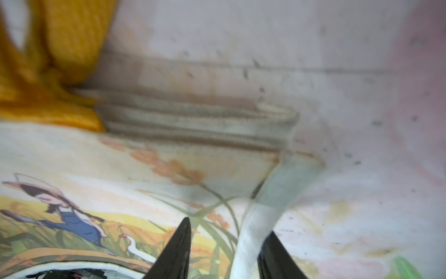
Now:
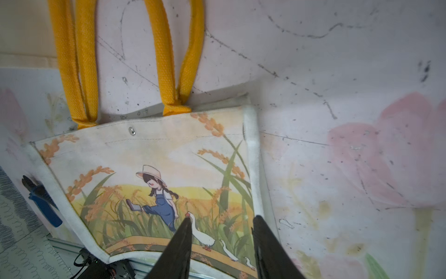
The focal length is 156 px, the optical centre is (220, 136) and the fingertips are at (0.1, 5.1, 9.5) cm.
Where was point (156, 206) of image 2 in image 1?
[64, 224]
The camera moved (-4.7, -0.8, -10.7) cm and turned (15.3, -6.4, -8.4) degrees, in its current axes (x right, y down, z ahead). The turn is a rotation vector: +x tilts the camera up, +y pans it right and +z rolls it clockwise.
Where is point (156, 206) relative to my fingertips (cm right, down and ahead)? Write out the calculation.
Same point in image 1: (64, 224)
Lens distortion: small
Without the rotation = (64, 224) rotated by (-15.3, 6.4, 8.4) degrees = (58, 248)
Shift in x = 58 - 156 = -98 px
Pixels from centre = 58 - 220 = -162 px
Depth = (focal length * move right - pixels from centre * move ahead) / shift = (156 * (-4.7) - (-162) * (-10.7)) / (-98) = (-733.2 - 1733.4) / (-98) = -2466.6 / (-98) = 25.2 cm
Right of the camera: about -10.4 cm
Down from the camera: about 10.5 cm
From the fingertips = (right, down, depth) - fingertips = (-10.4, 10.5, 25.2) - (0.1, 5.1, 9.5) = (-10.5, 5.4, 15.7) cm
If I closed now, would that point be between the fingertips? no
